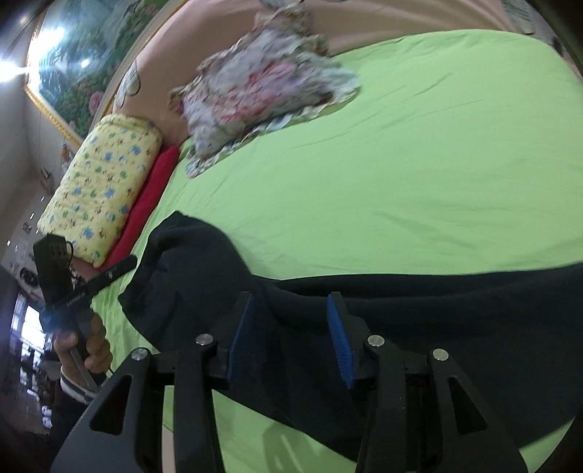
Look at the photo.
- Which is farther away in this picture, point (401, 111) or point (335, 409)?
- point (401, 111)
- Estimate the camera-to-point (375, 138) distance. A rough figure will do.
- 0.24m
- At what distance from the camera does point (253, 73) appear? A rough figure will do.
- 0.34m
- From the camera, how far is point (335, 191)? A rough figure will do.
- 0.24m
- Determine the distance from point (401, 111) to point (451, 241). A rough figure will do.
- 0.20m
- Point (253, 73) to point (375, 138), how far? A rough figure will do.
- 0.28m
